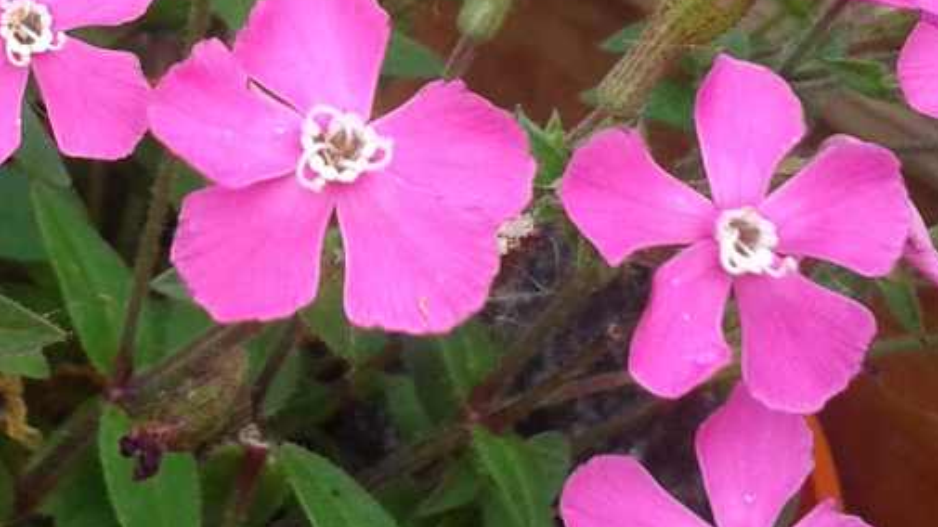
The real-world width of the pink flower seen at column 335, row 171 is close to 1.2 inches.
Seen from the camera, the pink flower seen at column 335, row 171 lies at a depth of 9.7 inches.
